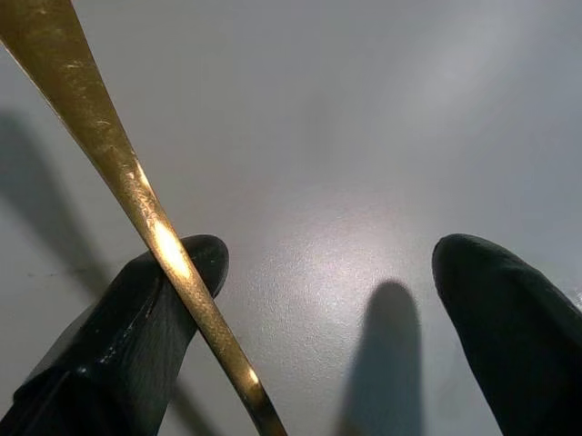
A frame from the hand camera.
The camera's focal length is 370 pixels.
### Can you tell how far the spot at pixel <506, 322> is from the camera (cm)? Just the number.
7.0

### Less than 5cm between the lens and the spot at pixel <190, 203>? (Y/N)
N

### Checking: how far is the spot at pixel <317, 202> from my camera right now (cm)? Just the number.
12.6

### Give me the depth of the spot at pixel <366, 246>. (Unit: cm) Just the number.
12.3

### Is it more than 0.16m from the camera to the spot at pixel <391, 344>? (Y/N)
N

